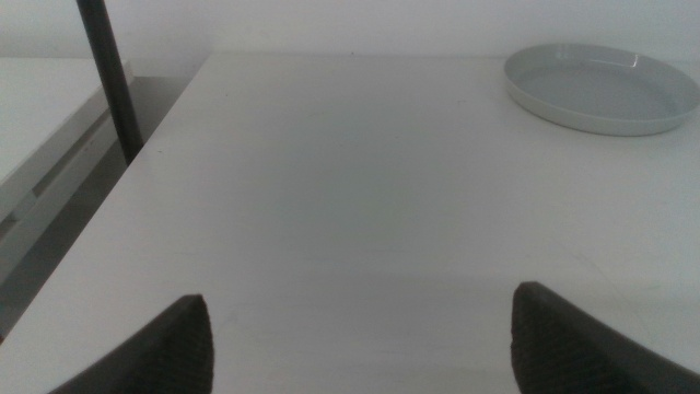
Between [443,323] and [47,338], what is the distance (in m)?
0.216

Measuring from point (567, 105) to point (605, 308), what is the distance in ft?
0.887

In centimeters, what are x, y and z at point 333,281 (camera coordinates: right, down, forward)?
(-1.4, 5.0, 30.3)

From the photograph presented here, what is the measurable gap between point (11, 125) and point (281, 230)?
306mm

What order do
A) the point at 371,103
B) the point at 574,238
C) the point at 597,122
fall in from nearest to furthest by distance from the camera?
the point at 574,238 → the point at 597,122 → the point at 371,103

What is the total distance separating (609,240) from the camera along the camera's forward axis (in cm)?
33.2

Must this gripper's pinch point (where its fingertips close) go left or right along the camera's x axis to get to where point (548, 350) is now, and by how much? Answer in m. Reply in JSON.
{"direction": "right", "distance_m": 0.035}

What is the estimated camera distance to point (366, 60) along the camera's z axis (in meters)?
0.600

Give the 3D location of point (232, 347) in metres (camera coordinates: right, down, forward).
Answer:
(-0.065, 0.079, 0.264)

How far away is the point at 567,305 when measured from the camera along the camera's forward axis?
0.332 feet

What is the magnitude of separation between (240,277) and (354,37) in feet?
1.262

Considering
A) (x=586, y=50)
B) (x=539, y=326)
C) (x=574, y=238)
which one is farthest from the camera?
(x=586, y=50)

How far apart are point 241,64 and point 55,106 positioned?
0.202m

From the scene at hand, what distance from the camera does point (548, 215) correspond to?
355mm

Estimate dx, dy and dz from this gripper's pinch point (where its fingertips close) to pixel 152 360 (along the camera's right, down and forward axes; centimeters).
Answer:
(-3.9, 0.0, -3.2)

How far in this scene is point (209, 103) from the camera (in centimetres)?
50.4

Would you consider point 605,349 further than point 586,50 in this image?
No

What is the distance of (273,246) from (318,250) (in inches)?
1.19

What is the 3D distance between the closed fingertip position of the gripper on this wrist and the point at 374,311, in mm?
169

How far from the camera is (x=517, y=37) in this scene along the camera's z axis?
1.919 feet

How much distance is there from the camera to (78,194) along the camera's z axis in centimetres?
50.5

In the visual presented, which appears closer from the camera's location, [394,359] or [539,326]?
[539,326]

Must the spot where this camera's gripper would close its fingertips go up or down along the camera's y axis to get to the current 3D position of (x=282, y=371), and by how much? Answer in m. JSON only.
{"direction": "down", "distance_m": 0.059}

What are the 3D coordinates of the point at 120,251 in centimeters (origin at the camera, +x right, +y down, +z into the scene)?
(-15.3, 3.4, 32.6)

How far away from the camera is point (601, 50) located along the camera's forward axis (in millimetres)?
570

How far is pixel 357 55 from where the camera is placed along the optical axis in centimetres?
61.0

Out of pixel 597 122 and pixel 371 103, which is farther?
pixel 371 103
